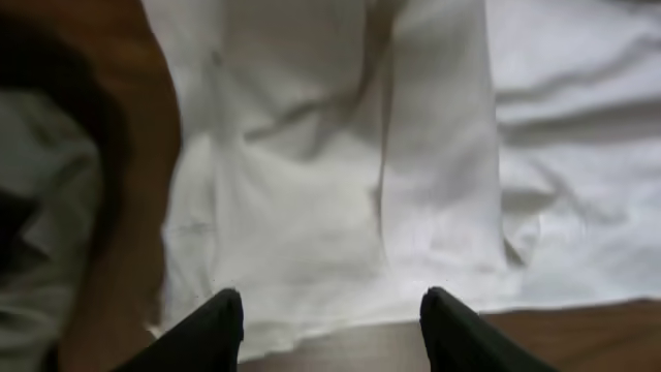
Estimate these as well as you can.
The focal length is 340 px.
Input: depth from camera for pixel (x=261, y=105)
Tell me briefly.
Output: The depth is 0.163 m.
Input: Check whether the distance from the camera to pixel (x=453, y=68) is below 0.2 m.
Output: yes
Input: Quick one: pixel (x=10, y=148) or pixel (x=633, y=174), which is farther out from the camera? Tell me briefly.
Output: My answer is pixel (x=633, y=174).
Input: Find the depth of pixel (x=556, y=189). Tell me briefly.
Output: That's 0.187 m.
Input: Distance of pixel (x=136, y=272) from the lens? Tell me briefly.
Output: I'd estimate 0.184 m.
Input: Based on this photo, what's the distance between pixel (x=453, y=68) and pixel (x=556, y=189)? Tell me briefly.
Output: ~0.092 m
